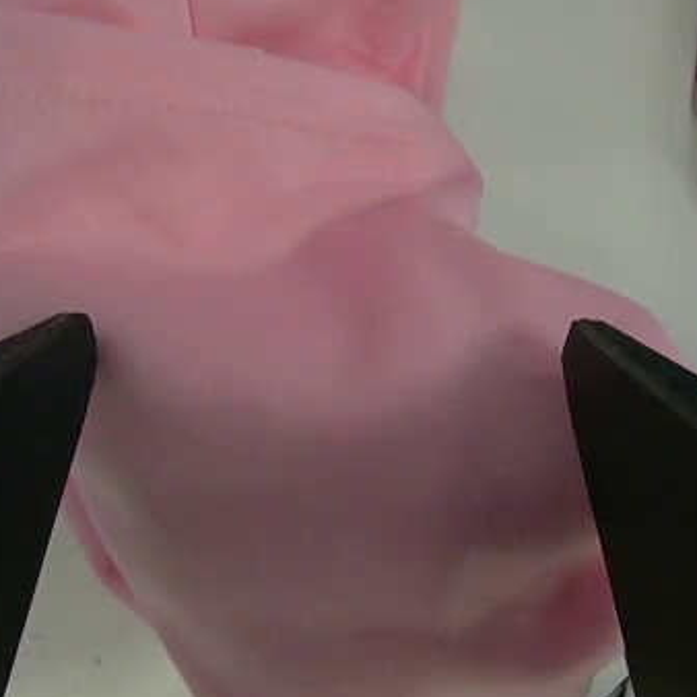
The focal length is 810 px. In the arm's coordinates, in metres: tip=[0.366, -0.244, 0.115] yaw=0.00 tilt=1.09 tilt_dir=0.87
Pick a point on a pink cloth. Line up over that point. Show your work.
Pink cloth: at (326, 487)
Where the gripper would land: (274, 324)
Offset right in the image ~ -0.007 m (measured parallel to the ground, though from here the point appears right of the landing spot)
Offset up in the image ~ -0.026 m
Image right, in the arm's axes = (cos(yaw), sin(yaw)) = (cos(0.00), sin(0.00)) = (1.000, 0.000)
Image up, in the arm's axes = (-sin(yaw), cos(yaw)) = (0.000, 1.000)
Move = offset right * image right + offset up * image up = -0.007 * (1.000, 0.000) + (-0.026) * (0.000, 1.000) = (-0.007, -0.026) m
New position = tip + move = (0.366, -0.244) + (-0.007, -0.026) = (0.359, -0.270) m
Length of the move = sqrt((-0.007)**2 + (-0.026)**2) = 0.027 m
Lined up before moving (within 0.02 m)? 0.027 >= 0.02, so no
